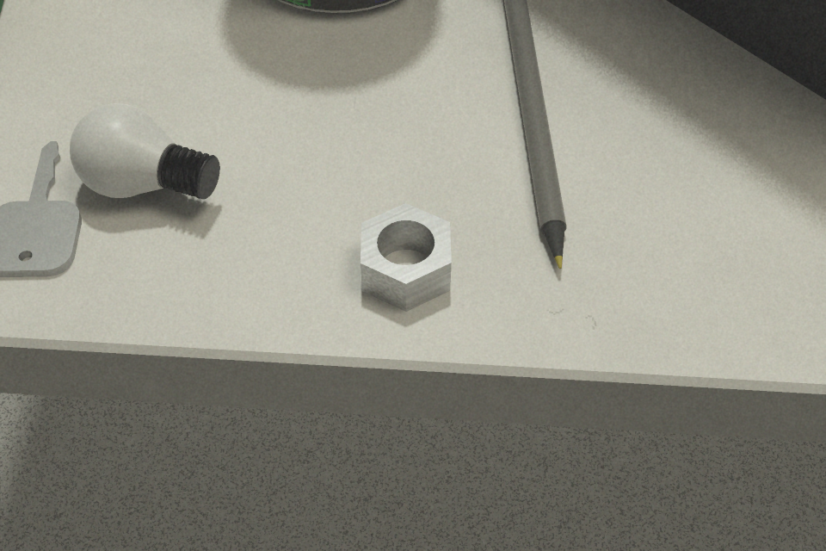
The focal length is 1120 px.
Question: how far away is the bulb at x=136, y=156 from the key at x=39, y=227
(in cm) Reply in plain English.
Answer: About 3.8cm apart.

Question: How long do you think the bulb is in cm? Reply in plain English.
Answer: Probably 3.9cm.

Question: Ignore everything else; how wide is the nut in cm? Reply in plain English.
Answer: I'd put it at 2.5cm.

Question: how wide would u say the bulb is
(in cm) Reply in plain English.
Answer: Approximately 2.4cm.

